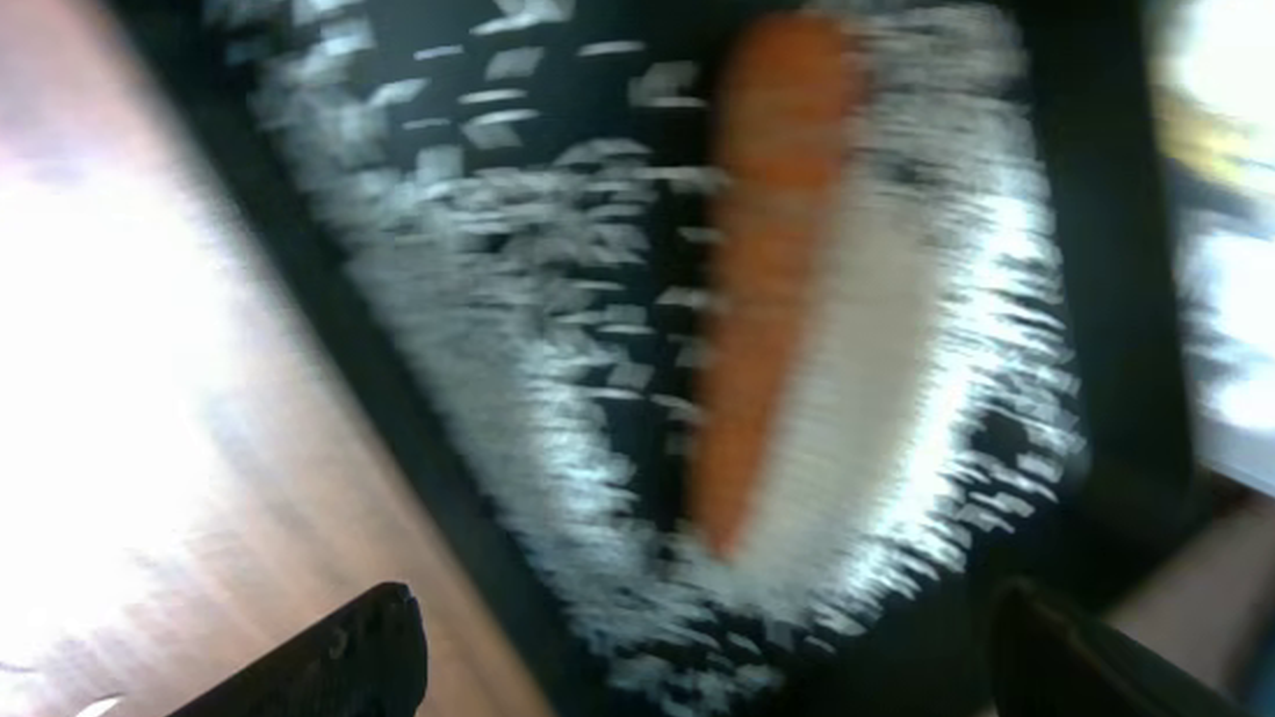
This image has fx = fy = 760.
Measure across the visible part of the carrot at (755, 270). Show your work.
Real size ≈ 12.6 cm
Edges: (704, 535), (805, 14)
Size in the image = √((805 - 704)² + (535 - 14)²) = 531 px
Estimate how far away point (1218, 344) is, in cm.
21.6
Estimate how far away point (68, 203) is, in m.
0.133
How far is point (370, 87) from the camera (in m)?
0.144
